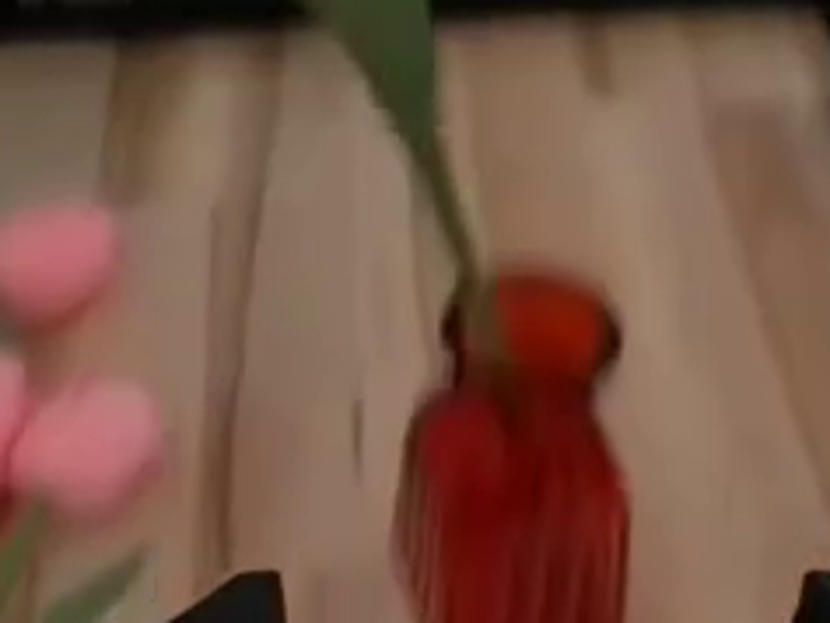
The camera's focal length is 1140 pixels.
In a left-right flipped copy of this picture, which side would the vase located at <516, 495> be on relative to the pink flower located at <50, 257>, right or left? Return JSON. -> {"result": "left"}
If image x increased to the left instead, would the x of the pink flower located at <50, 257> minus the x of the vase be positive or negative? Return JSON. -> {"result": "positive"}
